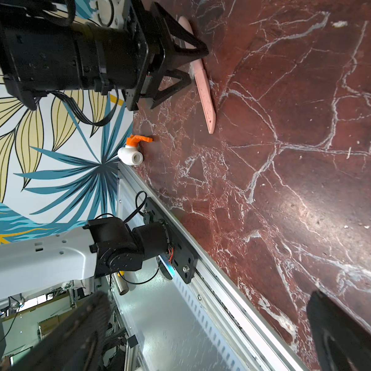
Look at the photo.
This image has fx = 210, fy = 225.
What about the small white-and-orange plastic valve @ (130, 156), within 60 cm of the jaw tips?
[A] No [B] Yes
[B] Yes
